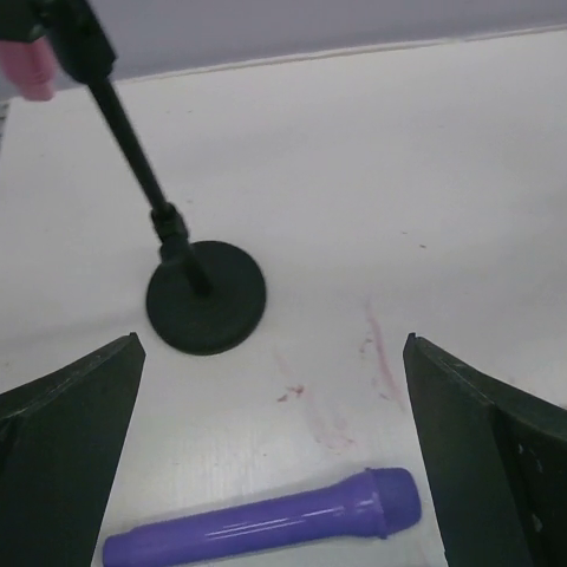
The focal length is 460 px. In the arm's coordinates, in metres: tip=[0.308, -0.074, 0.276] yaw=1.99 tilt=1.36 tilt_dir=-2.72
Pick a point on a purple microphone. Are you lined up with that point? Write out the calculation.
Purple microphone: at (375, 502)
Going straight down, the gripper lands at: (293, 460)
Error right in the picture ~ 0.058 m
Error up in the picture ~ -0.035 m
Picture right, in the arm's axes = (cos(yaw), sin(yaw)) = (cos(1.99), sin(1.99)) = (-0.407, 0.913)
Picture up, in the arm's axes = (-sin(yaw), cos(yaw)) = (-0.913, -0.407)
Move = error right * picture right + error up * picture up = 0.058 * (-0.407, 0.913) + (-0.035) * (-0.913, -0.407) = (0.008, 0.067) m
Target = tip + move = (0.308, -0.074) + (0.008, 0.067) = (0.316, -0.007) m
Length of the move = sqrt(0.008**2 + 0.067**2) = 0.067 m
Lined up (within 0.02 m)? 0.067 >= 0.02, so no
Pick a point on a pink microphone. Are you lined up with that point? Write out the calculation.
Pink microphone: at (27, 64)
Going straight down, the gripper lands at: (293, 460)
Error right in the picture ~ -0.128 m
Error up in the picture ~ 0.159 m
Picture right, in the arm's axes = (cos(yaw), sin(yaw)) = (cos(1.99), sin(1.99)) = (-0.407, 0.913)
Picture up, in the arm's axes = (-sin(yaw), cos(yaw)) = (-0.913, -0.407)
Move = error right * picture right + error up * picture up = -0.128 * (-0.407, 0.913) + 0.159 * (-0.913, -0.407) = (-0.093, -0.182) m
Target = tip + move = (0.308, -0.074) + (-0.093, -0.182) = (0.215, -0.256) m
Length of the move = sqrt((-0.093)**2 + (-0.182)**2) = 0.204 m
Lined up (within 0.02 m)? 0.204 >= 0.02, so no
